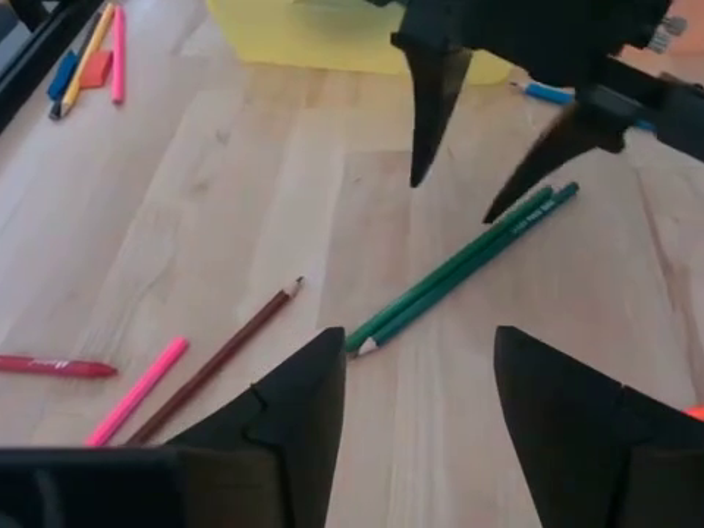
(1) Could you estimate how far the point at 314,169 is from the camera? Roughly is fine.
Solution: 33 centimetres or so.
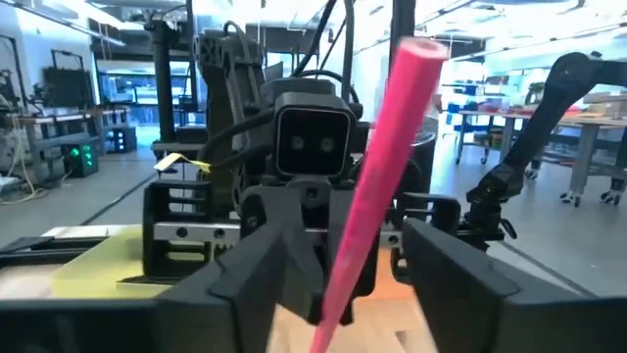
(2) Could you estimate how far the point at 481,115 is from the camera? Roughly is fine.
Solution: 484 centimetres or so.
